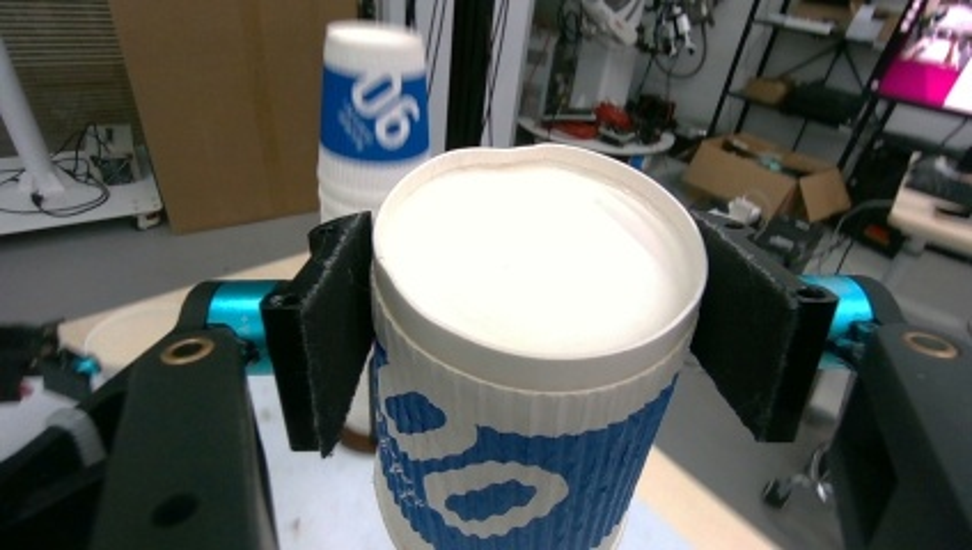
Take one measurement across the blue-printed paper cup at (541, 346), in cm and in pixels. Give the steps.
Actual size ≈ 5.3 cm
Edges: (381, 346), (686, 346)
Size in pixels = 686 − 381 = 305 px
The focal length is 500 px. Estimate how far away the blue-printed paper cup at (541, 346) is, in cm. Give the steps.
Distance = focal length × actual size ÷ size in pixels = 500 × 5.3 ÷ 305 = 8.7 cm
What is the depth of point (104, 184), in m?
1.885
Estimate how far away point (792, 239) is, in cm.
156.1
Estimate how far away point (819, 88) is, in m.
2.525
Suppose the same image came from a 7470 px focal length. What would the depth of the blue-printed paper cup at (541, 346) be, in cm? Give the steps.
Distance = focal length × actual size ÷ size in pixels = 7470 × 5.3 ÷ 305 = 129.8 cm
